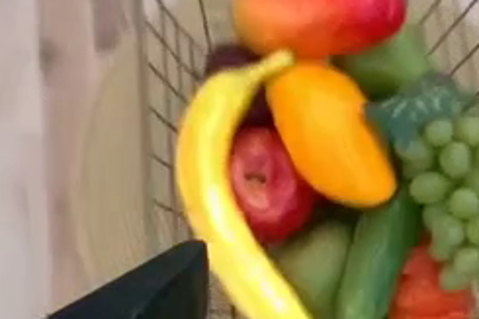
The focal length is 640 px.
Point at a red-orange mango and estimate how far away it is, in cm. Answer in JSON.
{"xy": [319, 6], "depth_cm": 38.9}
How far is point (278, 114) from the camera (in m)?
0.38
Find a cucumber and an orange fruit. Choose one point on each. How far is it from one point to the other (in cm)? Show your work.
Cucumber: pixel (378, 265), depth ≈ 36.6 cm
Orange fruit: pixel (329, 136), depth ≈ 36.1 cm
Offset across the image ≈ 7.9 cm
Depth offset = 36.6 - 36.1 = 0.5 cm
Straight-line distance = sqrt(offset across the image^2 + depth offset^2) = sqrt(7.9^2 + 0.5^2) = 7.9 cm
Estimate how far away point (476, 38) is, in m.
0.53
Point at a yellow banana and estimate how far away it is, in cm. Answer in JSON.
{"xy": [216, 218], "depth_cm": 35.9}
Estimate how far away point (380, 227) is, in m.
0.37
